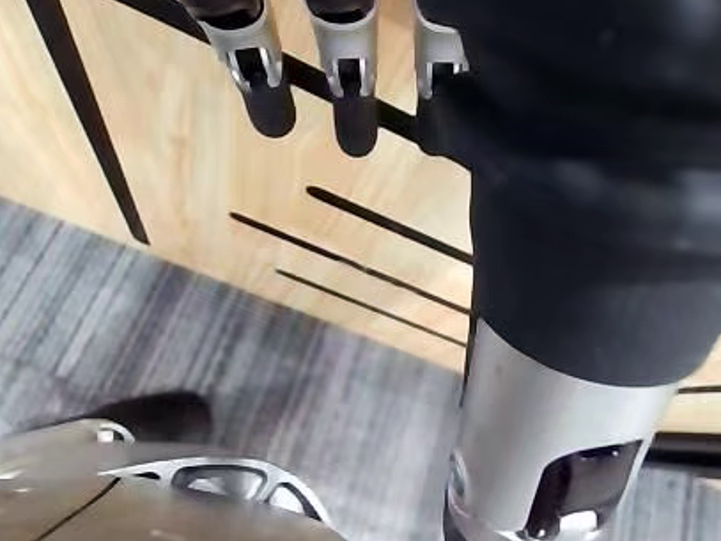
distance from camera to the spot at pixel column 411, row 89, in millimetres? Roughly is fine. 230
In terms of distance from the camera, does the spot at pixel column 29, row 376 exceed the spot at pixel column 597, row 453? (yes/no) yes
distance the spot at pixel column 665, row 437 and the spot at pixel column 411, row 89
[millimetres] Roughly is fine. 612
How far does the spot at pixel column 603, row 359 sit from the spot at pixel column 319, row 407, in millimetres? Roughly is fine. 608
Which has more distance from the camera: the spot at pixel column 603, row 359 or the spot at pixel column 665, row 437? spot at pixel column 665, row 437
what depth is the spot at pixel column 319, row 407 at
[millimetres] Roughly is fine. 654
